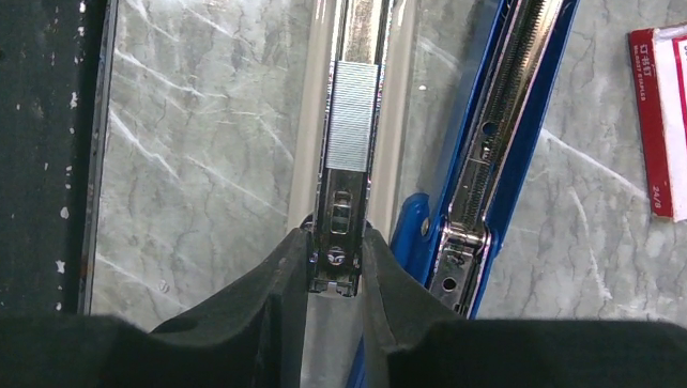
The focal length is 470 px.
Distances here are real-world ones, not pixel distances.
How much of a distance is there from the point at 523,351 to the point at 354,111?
0.354 ft

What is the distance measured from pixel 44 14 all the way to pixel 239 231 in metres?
0.10

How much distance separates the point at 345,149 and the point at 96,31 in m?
0.10

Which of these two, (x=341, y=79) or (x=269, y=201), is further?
(x=269, y=201)

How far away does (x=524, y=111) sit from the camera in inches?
5.41

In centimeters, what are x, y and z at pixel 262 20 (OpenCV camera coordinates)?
(-2.7, -5.9, 15.6)

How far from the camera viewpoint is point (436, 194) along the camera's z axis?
154 millimetres

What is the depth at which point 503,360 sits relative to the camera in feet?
0.10

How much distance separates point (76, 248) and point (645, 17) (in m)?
0.22

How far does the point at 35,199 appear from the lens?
0.17m

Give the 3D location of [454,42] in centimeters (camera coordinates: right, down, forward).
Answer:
(3.8, -5.2, 15.7)

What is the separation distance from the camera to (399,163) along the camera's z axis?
159 mm

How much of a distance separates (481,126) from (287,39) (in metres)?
0.07

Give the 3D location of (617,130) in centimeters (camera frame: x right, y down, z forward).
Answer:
(9.8, -2.3, 16.3)

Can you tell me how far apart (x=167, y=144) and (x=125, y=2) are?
0.05m

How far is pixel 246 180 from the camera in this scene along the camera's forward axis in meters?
0.17

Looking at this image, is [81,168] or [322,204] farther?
[81,168]

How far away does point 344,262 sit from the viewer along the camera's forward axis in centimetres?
13.9

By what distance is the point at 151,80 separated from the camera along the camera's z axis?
0.16m

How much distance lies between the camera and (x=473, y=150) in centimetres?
14.3

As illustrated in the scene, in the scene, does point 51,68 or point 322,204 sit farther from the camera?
point 51,68
